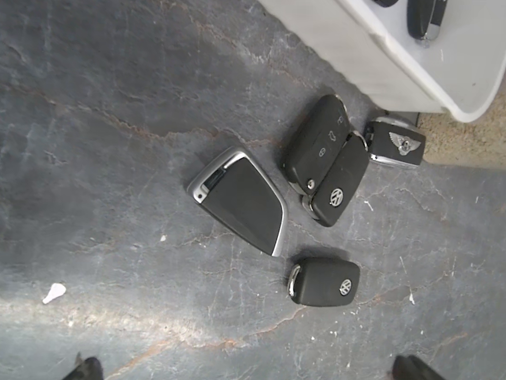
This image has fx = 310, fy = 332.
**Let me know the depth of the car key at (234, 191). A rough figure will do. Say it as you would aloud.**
One hundred seventy-seven millimetres

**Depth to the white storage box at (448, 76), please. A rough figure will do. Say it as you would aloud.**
Two hundred thirty-nine millimetres

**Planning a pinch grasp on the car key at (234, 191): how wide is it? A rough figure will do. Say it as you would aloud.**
Thirty-seven millimetres

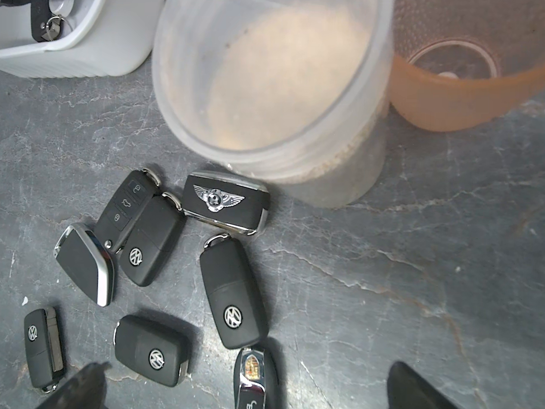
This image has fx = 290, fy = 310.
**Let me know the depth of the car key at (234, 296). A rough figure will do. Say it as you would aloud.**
One hundred eighty-four millimetres

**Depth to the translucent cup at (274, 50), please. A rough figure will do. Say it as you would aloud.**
Ninety-two millimetres

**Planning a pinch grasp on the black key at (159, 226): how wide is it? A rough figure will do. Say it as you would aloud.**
Thirty-five millimetres

